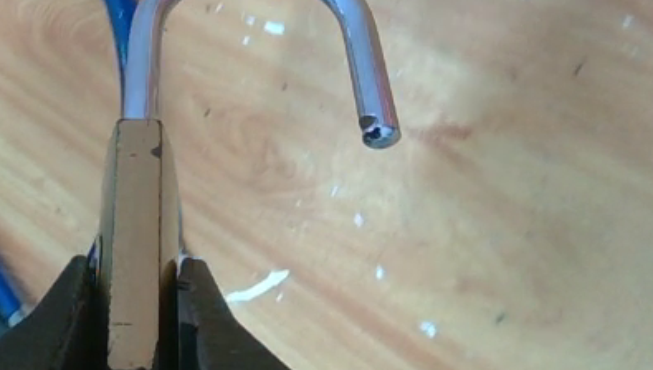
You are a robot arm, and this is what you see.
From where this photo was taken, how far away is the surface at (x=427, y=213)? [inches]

I'd estimate 10.4 in.

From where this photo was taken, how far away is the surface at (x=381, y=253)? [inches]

I'd estimate 10.8 in.

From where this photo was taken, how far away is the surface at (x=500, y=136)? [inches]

I'd estimate 9.8 in.

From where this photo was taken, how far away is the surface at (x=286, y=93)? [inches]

I'd estimate 10.9 in.

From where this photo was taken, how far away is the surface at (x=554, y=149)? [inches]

I'd estimate 9.5 in.

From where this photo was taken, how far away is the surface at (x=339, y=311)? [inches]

I'd estimate 11.3 in.

